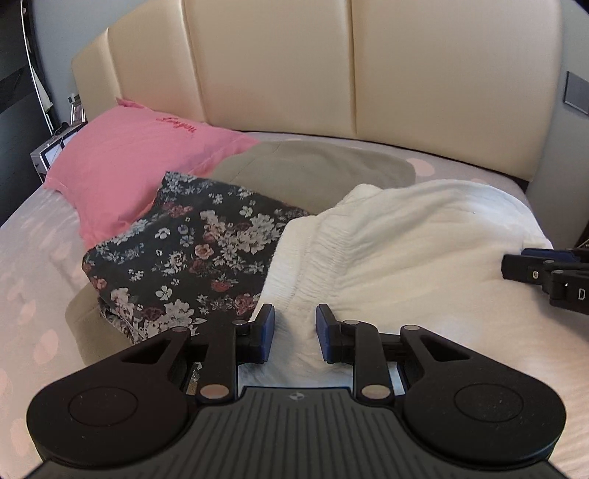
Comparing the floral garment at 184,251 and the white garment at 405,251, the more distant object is the floral garment.
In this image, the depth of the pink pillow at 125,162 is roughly 19.1 inches.
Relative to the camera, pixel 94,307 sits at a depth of 9.9 inches.
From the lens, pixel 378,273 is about 6.2 inches away.
